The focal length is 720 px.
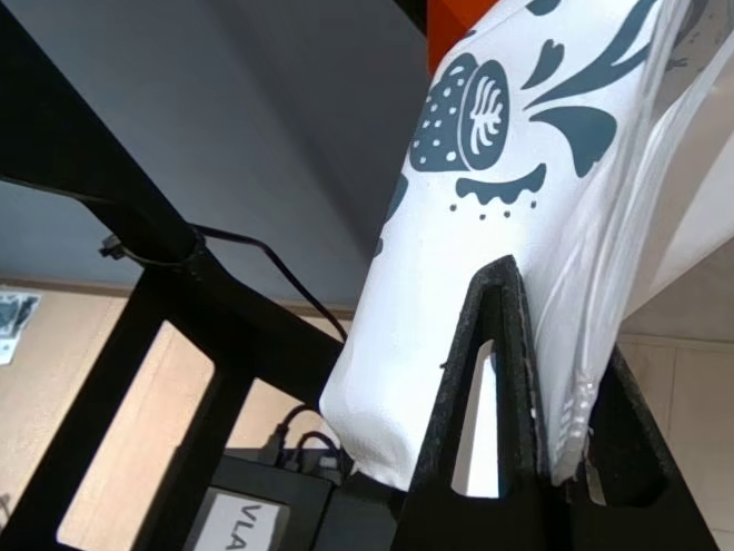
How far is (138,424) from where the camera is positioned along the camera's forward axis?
1.63 m

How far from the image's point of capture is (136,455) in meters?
1.57

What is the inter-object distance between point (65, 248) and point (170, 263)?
171.2cm

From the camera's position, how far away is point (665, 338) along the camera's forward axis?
46.31 inches

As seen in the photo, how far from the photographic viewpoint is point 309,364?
219 mm

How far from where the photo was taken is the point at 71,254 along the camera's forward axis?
1.78m

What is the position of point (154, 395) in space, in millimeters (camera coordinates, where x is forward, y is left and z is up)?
(1682, 476, -273)

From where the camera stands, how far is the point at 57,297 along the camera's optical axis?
79.51 inches

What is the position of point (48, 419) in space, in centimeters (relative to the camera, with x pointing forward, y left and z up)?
(175.1, 73.1, -33.5)

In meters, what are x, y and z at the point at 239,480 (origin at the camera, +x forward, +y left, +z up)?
(0.542, 0.093, -0.152)

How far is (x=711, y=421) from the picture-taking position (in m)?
1.06

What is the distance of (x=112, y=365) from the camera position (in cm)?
22.7

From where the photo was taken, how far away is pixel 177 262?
6.88 inches
